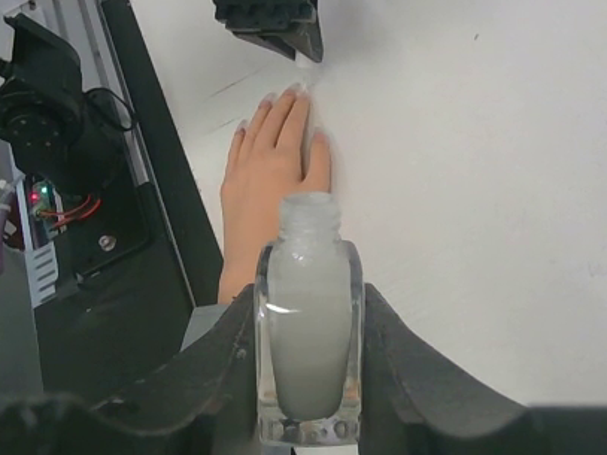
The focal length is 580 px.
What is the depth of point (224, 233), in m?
0.441
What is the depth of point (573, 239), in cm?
39.4
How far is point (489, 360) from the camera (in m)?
0.372
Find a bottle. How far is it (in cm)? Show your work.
Location: (309, 287)
Endpoints: (309, 194), (309, 445)
Size in pixels = 445 − 194 = 251 px
True size ≈ 4.9 cm
Distance = focal length × true size / size in pixels = 580 × 4.9 / 251 = 11.3 cm
